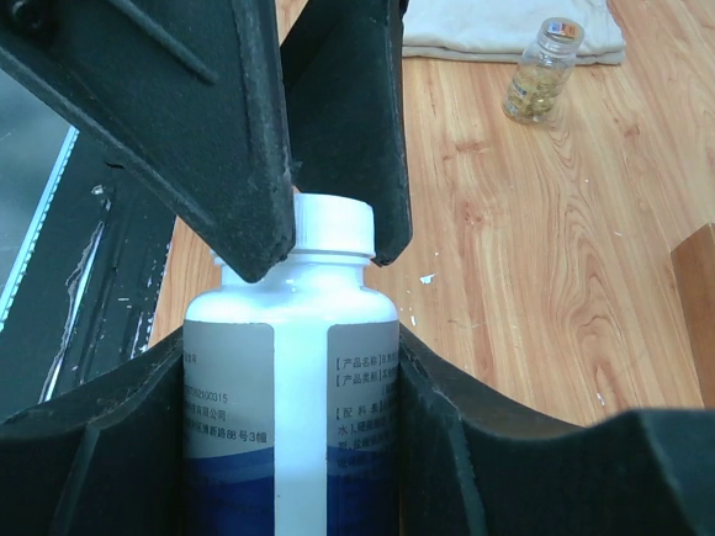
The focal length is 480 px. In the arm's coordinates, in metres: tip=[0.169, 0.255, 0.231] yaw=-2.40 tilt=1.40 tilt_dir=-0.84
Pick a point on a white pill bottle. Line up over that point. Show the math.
White pill bottle: pixel (291, 351)
Spot straight below the gripper: (296, 328)
Offset right in the image ≈ -0.001 m
Offset up in the image ≈ -0.028 m
Image right, in the arm's axes = (cos(yaw), sin(yaw)) = (cos(-2.40), sin(-2.40)) = (-0.737, -0.675)
Image up, in the arm's axes = (-sin(yaw), cos(yaw)) = (0.675, -0.737)
Move = offset right × image right + offset up × image up = -0.001 × (-0.737, -0.675) + (-0.028) × (0.675, -0.737) = (-0.018, 0.021) m
Goal = tip + move = (0.169, 0.255) + (-0.018, 0.021) = (0.151, 0.276) m
Length of the move = √((-0.018)² + 0.021²) = 0.028 m
Lined up to begin with (within 0.02 m)? 0.028 ≥ 0.02, so no
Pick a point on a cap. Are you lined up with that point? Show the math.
Cap: pixel (333, 224)
Spot straight below the gripper: (296, 328)
Offset right in the image ≈ 0.006 m
Offset up in the image ≈ -0.002 m
Image right, in the arm's axes = (cos(yaw), sin(yaw)) = (cos(-2.40), sin(-2.40)) = (-0.737, -0.675)
Image up, in the arm's axes = (-sin(yaw), cos(yaw)) = (0.675, -0.737)
Move = offset right × image right + offset up × image up = 0.006 × (-0.737, -0.675) + (-0.002) × (0.675, -0.737) = (-0.006, -0.003) m
Goal = tip + move = (0.169, 0.255) + (-0.006, -0.003) = (0.163, 0.252) m
Length of the move = √((-0.006)² + (-0.003)²) = 0.007 m
Lined up (within 0.02 m)? 0.007 < 0.02, so yes
